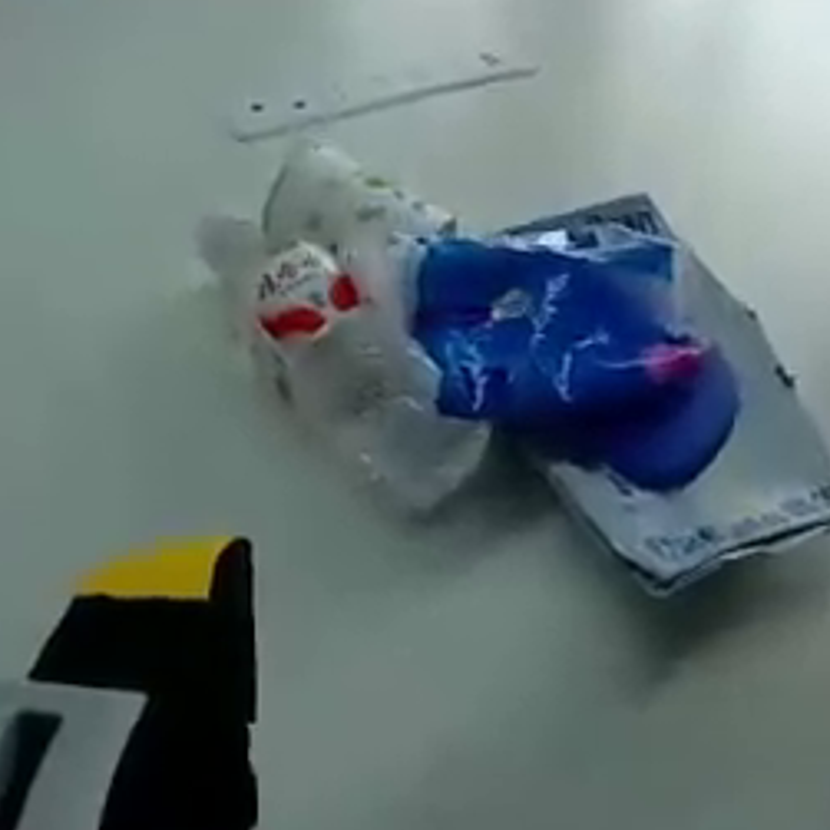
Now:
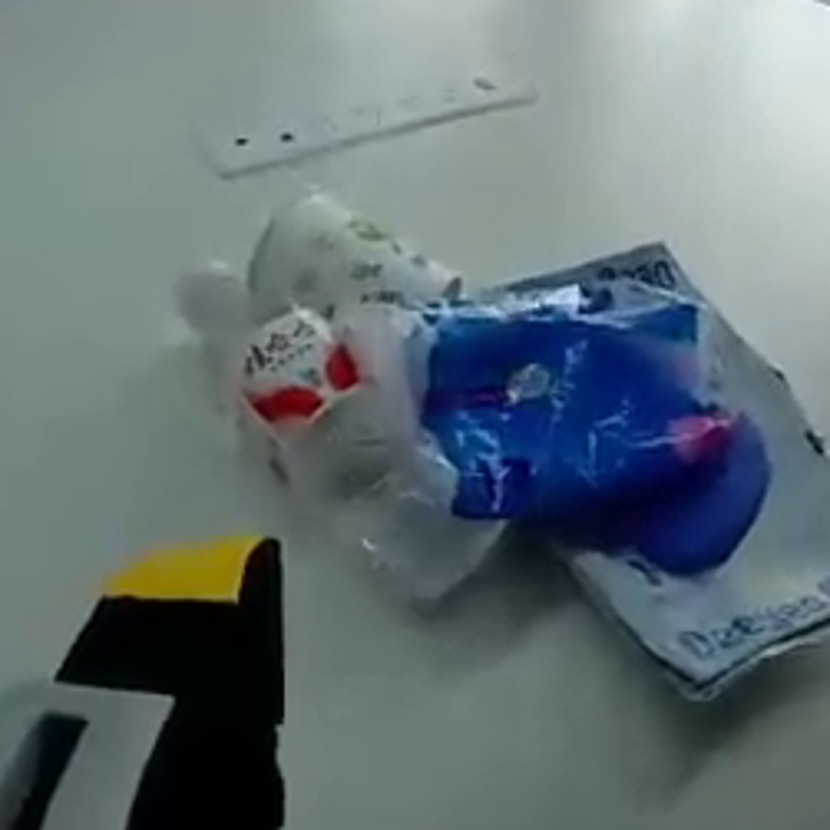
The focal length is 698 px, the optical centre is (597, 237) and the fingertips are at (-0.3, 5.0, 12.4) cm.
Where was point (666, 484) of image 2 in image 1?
[638, 403]
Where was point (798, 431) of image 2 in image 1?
[768, 366]
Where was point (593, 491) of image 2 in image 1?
[566, 403]
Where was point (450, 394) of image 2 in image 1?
[442, 313]
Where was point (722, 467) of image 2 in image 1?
[692, 391]
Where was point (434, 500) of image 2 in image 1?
[423, 403]
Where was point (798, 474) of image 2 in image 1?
[766, 403]
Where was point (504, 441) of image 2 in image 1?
[486, 354]
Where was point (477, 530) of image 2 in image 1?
[463, 438]
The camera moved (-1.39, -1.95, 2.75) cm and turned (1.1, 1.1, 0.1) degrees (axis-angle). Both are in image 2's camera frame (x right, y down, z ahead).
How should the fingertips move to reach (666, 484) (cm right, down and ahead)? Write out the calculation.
Same point in image 1: (638, 403)
Lens distortion: too large to triangulate
Depth ~ 24.7 cm
Right of the camera ~ 2.6 cm
Down from the camera ~ 9.2 cm
Offset = (right, down, depth) - fingertips = (2.6, 9.2, 24.7) - (-0.3, 5.0, 12.4) = (2.9, 4.2, 12.3) cm
Between the fingers? no
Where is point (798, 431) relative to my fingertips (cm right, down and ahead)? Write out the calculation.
Same point in image 1: (768, 366)
Lens distortion: too large to triangulate
Depth ~ 28.6 cm
Right of the camera ~ 8.7 cm
Down from the camera ~ 8.4 cm
Offset = (right, down, depth) - fingertips = (8.7, 8.4, 28.6) - (-0.3, 5.0, 12.4) = (9.0, 3.4, 16.2) cm
Between the fingers? no
